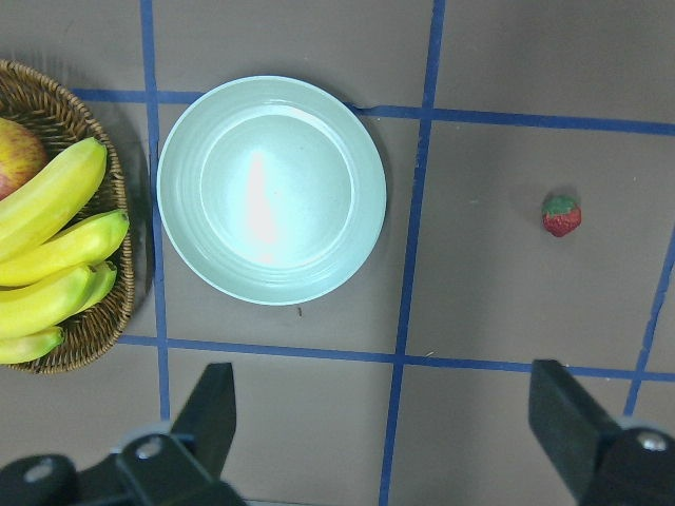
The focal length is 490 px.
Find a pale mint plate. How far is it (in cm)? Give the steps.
Position in the image: (272, 189)
Endpoints: (157, 190), (385, 190)
Size in the image = 385 − 157 = 228 px
Real size ≈ 19.6 cm
Depth = focal length × real size ÷ size in the image = 490 × 19.6 ÷ 228 = 42.1 cm
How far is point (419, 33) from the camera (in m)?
0.404
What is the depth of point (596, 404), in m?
0.117
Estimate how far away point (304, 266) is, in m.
0.457
